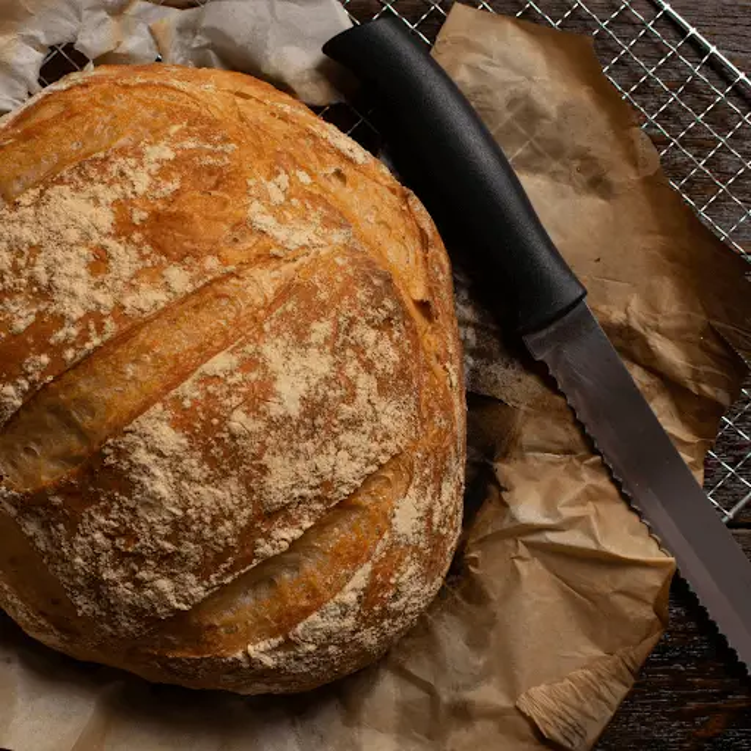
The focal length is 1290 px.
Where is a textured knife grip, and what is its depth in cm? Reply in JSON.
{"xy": [459, 170], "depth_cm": 45.5}
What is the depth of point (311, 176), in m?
0.410
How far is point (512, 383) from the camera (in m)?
0.476
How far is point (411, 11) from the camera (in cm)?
48.7
